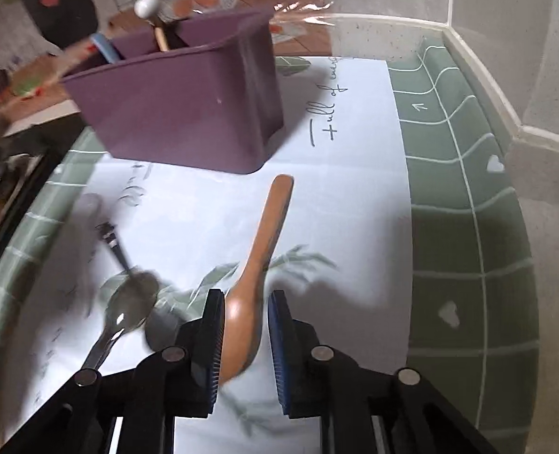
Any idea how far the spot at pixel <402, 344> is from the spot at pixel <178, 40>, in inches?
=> 10.9 inches
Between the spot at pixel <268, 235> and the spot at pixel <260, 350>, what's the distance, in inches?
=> 2.8 inches
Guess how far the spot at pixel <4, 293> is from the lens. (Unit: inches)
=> 7.4 inches
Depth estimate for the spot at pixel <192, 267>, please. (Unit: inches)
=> 7.2 inches
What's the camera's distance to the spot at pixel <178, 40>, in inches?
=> 7.9 inches
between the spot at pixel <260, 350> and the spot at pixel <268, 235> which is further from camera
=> the spot at pixel <268, 235>
